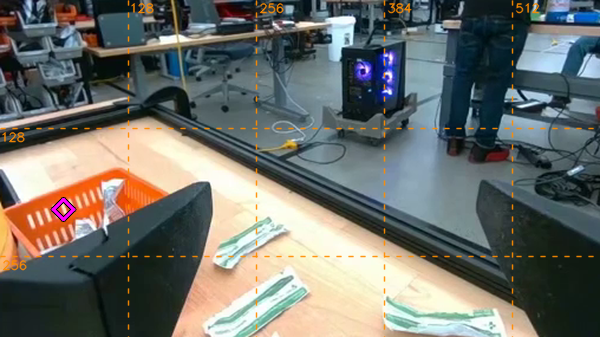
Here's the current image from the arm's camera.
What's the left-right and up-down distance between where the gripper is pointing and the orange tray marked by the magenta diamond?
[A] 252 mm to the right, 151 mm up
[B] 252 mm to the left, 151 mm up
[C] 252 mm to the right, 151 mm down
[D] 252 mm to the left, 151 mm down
D

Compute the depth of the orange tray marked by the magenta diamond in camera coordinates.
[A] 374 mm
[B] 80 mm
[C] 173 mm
A

